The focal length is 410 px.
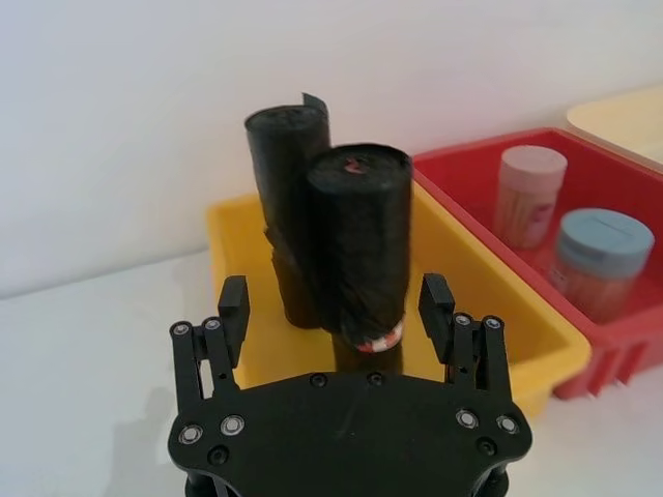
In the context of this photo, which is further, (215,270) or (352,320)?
(215,270)

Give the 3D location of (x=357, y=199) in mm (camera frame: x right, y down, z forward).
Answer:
(10, -17, 157)

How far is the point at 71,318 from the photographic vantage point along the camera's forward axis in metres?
0.34

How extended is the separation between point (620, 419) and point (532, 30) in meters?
0.36

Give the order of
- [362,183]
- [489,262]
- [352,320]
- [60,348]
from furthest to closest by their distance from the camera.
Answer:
[60,348] > [489,262] > [352,320] > [362,183]

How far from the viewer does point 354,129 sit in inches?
15.69

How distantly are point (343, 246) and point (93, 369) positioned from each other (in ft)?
0.78

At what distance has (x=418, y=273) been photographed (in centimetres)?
35.4

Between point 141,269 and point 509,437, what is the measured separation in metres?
0.36

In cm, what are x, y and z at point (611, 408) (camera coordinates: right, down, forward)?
(17.6, 10.5, 25.5)

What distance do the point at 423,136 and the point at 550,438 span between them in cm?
30.1

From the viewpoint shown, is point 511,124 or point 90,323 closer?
point 90,323

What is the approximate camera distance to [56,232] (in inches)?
13.50

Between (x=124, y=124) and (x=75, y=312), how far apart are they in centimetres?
16.3

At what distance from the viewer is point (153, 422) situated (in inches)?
10.42

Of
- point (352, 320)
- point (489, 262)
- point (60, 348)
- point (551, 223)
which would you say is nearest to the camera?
point (352, 320)

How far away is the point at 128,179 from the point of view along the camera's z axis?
33.9 centimetres

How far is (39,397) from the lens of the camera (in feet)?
0.92

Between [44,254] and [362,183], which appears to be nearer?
[362,183]

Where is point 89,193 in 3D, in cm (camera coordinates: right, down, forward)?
(-20.0, -4.1, 33.4)

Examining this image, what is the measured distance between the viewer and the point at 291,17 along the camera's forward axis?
0.33 m

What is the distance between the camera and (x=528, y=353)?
0.776 ft

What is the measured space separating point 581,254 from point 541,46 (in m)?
0.28
